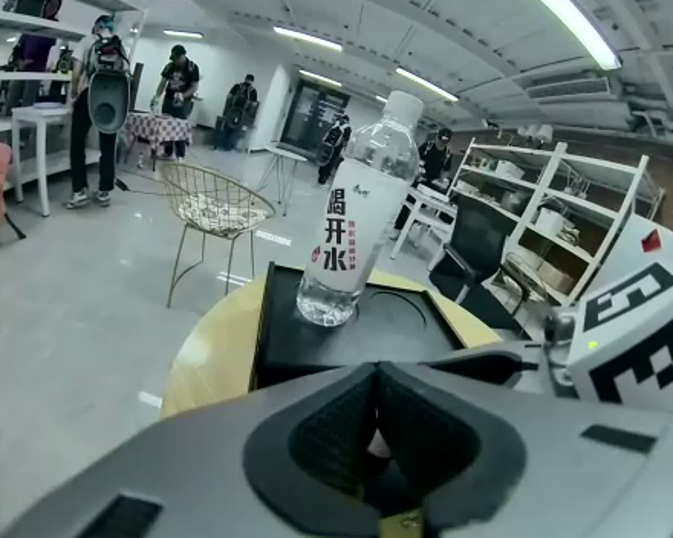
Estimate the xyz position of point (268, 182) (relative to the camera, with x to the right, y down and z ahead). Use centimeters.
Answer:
(-109.7, -134.4, 347.7)

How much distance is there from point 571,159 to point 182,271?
355.7 cm

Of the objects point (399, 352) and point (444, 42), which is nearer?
point (399, 352)

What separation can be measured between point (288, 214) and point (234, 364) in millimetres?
2617

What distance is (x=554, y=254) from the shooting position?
2100mm

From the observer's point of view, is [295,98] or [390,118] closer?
[390,118]

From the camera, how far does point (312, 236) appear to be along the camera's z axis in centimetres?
245.0

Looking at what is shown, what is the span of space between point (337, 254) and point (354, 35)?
4.89 meters

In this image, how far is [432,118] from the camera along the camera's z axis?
4.31m

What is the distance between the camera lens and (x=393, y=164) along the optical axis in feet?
0.52

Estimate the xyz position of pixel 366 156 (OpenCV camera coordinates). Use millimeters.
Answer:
(21, -85, 161)

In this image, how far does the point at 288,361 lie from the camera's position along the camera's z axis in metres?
0.19

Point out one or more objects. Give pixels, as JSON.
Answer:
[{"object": "tall clear water bottle", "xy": [352, 228]}, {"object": "wire chair", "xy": [214, 207]}]

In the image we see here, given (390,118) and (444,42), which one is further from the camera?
(444,42)

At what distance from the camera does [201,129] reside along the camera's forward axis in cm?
473.0

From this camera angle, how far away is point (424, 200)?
7.378 feet

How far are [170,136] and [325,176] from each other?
9.116 ft

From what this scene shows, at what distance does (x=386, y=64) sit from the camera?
11.230 ft
